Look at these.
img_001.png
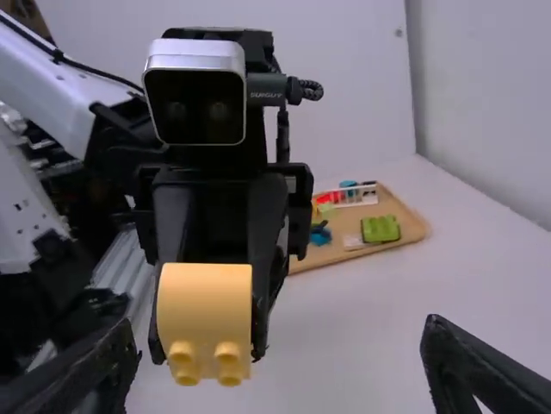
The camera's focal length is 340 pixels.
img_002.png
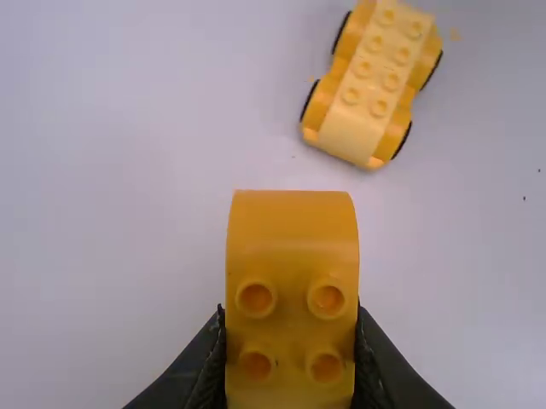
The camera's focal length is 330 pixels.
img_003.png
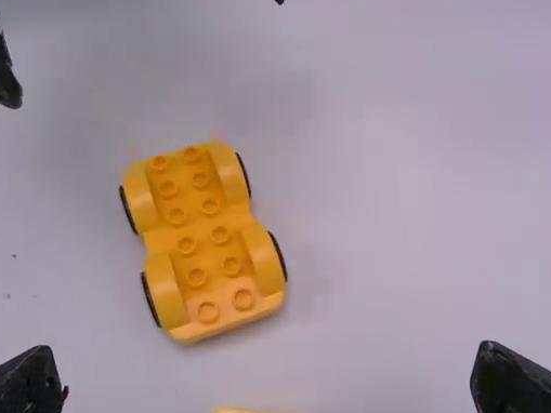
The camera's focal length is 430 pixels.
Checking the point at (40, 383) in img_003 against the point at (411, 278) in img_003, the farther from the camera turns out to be the point at (411, 278) in img_003.
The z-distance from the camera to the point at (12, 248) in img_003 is 0.209 m.
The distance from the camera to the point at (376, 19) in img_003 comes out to 0.307 m.
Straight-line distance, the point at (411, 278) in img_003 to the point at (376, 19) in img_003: 0.196 m.
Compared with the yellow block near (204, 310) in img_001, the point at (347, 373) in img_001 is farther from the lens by 0.270 m.
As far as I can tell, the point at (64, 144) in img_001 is 0.264 m from the camera.
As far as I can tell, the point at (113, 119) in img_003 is 0.252 m from the camera.
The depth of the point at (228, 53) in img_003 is 0.284 m.
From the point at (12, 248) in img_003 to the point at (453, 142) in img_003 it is 0.249 m.
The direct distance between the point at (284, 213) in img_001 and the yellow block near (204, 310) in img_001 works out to 0.067 m.
